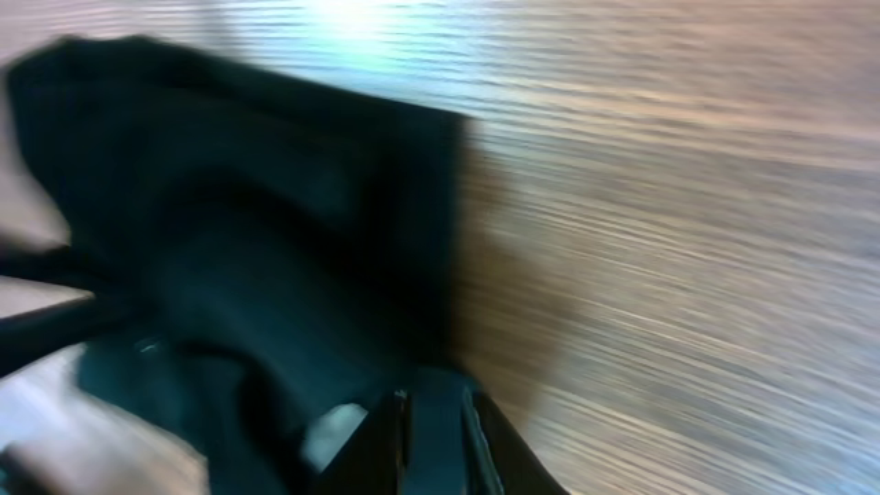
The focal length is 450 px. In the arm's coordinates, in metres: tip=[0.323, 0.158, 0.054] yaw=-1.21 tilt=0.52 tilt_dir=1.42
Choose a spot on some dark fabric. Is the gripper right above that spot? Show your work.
Dark fabric: at (245, 183)
Spot straight below the gripper: (522, 317)
Error right in the picture ≈ -0.104 m
Error up in the picture ≈ 0.044 m
Picture right, in the arm's axes = (cos(yaw), sin(yaw)) = (cos(-1.21), sin(-1.21)) = (0.353, -0.936)
Picture up, in the arm's axes = (-sin(yaw), cos(yaw)) = (0.936, 0.353)
Move = error right × picture right + error up × picture up = -0.104 × (0.353, -0.936) + 0.044 × (0.936, 0.353) = (0.004, 0.113) m
New position = tip + move = (0.323, 0.158) + (0.004, 0.113) = (0.327, 0.271) m
Distance to move = √(0.004² + 0.113²) = 0.113 m
Lined up (within 0.02 m)? 0.113 ≥ 0.02, so no
